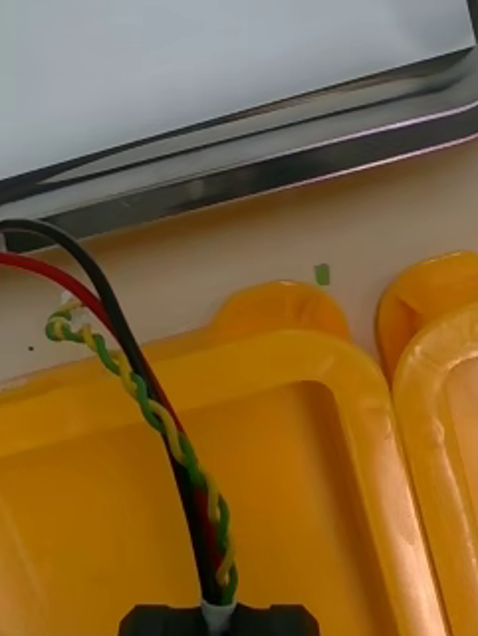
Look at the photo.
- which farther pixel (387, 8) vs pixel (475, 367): Pixel (475, 367)
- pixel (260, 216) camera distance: 27.4 centimetres
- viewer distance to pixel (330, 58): 25.0 centimetres
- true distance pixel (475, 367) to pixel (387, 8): 13.1 centimetres
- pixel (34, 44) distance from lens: 24.9 centimetres
